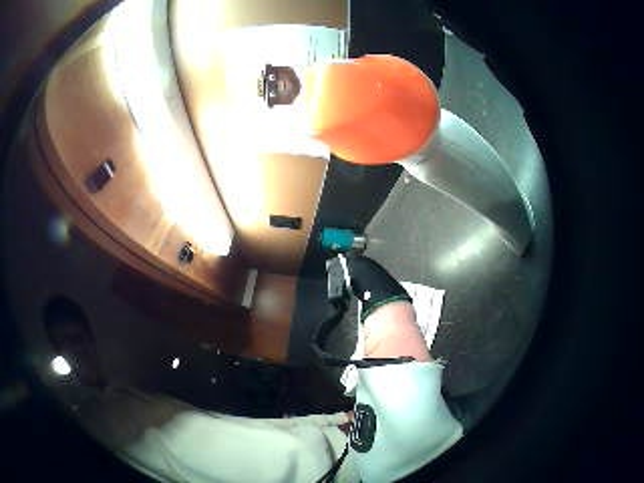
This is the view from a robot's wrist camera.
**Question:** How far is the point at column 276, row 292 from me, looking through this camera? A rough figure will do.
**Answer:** 1.12 metres.

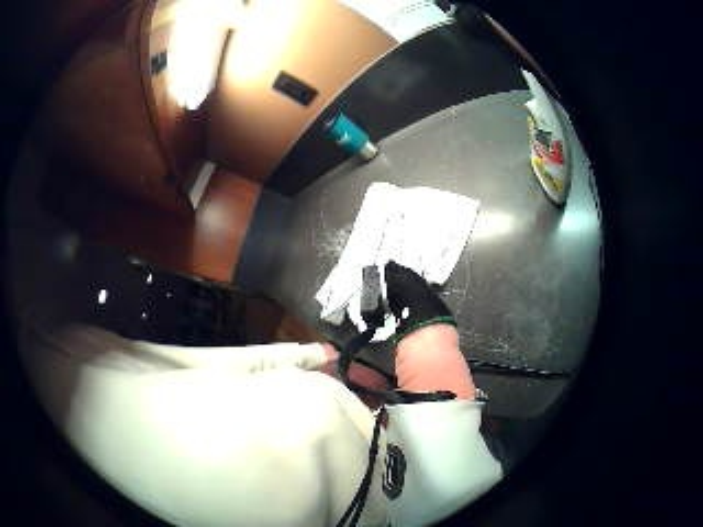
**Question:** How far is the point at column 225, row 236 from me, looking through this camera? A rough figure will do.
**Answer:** 0.92 metres.

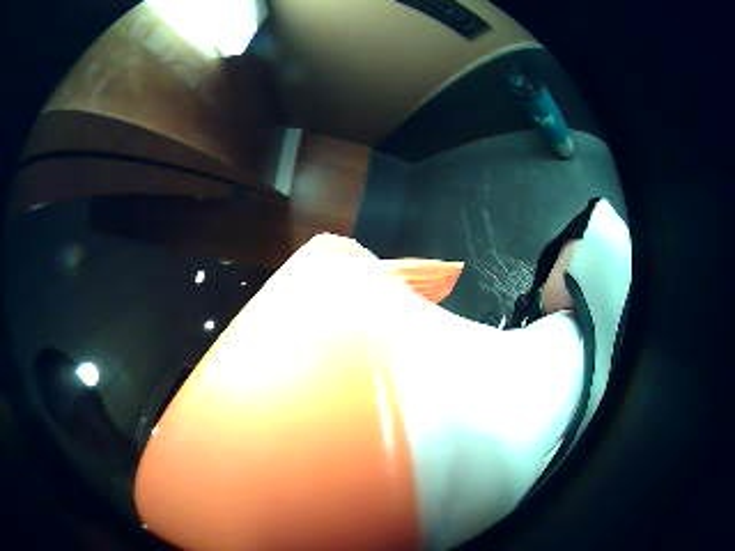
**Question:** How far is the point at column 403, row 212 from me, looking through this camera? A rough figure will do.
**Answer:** 0.79 metres.

